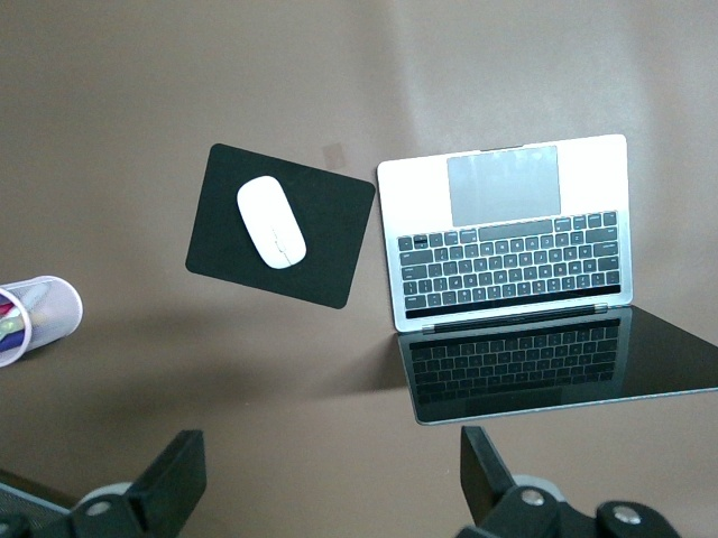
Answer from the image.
(1) Give me the depth of the spot at [463, 415]. Use inches. Leave out the unit.
Solution: 14.1
(2) From where this photo was taken, how far away is the laptop located at [505, 241] (inches)? Leave out the unit.
Solution: 21.0
(3) Locate a white mouse and estimate the distance from the camera (inches).
Solution: [273, 221], 20.2 in
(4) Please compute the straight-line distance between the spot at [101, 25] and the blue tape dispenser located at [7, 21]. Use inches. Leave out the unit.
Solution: No blue tape dispenser visible.
